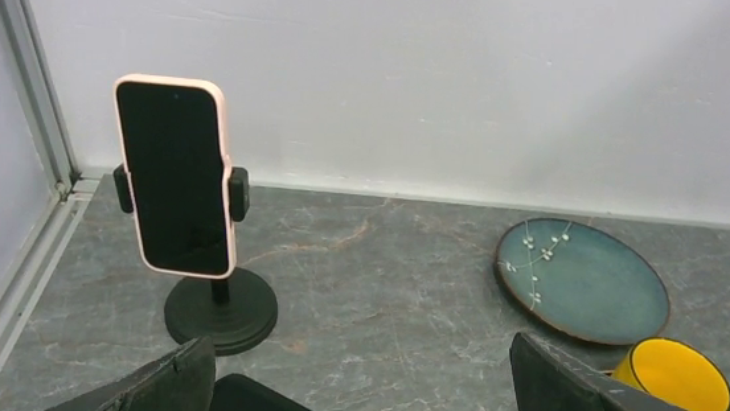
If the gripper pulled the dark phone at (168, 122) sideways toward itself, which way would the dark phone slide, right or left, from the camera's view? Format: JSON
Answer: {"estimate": "right"}
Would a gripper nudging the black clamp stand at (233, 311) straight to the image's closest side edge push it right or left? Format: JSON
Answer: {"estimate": "left"}
